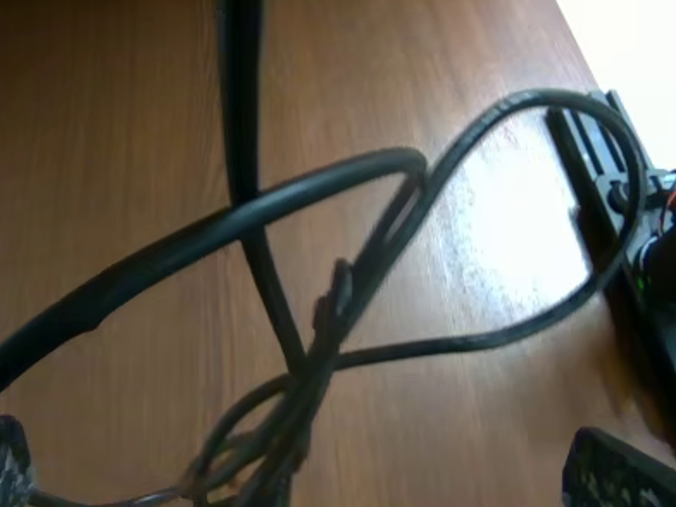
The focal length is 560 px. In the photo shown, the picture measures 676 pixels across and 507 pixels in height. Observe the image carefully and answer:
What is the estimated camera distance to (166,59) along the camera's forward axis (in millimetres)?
593

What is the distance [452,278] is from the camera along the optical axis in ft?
1.570

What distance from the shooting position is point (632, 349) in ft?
1.485

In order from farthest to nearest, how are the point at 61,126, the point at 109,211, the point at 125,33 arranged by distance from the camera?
the point at 125,33
the point at 61,126
the point at 109,211

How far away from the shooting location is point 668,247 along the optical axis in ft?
1.360

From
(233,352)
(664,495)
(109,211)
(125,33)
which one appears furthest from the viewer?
(125,33)

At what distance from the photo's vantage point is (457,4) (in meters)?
0.638

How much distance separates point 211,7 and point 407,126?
27.6cm

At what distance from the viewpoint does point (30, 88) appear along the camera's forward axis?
571 mm

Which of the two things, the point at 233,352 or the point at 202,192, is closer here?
the point at 233,352

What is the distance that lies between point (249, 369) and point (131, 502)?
0.411 feet

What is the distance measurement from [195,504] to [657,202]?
1.416 ft

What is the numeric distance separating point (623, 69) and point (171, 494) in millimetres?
1881

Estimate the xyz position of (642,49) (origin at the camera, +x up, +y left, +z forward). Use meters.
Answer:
(0.655, -0.973, 1.835)

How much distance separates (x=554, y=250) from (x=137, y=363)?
362mm

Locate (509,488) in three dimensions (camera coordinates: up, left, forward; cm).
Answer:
(-16.7, -12.1, 40.2)

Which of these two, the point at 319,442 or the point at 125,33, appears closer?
the point at 319,442

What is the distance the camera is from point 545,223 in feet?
1.657

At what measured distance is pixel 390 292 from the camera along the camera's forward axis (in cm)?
47.2

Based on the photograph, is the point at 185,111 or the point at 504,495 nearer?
the point at 504,495

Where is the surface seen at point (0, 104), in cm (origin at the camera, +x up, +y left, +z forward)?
(15.5, 35.1, 56.1)

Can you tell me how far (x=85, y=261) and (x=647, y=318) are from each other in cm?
46.1

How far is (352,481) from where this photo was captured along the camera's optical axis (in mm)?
402
